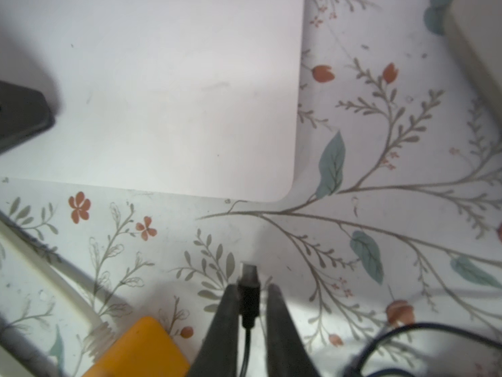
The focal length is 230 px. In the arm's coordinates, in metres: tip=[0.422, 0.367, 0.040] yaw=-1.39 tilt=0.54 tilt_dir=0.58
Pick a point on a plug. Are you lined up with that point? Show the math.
Plug: at (248, 285)
Going straight down, the gripper lands at: (255, 296)
Gap right in the image ≈ -0.003 m
Gap up in the image ≈ 0.004 m
Image right, in the arm's axes = (cos(yaw), sin(yaw)) = (cos(-1.39), sin(-1.39)) = (0.180, -0.984)
Image up, in the arm's axes = (-sin(yaw), cos(yaw)) = (0.984, 0.180)
Move = gap right × image right + gap up × image up = -0.003 × (0.180, -0.984) + 0.004 × (0.984, 0.180) = (0.003, 0.004) m
Goal = tip + move = (0.422, 0.367) + (0.003, 0.004) = (0.425, 0.371) m
Distance to move = √(0.003² + 0.004²) = 0.005 m
Lined up (within 0.02 m)? 0.005 < 0.02, so yes
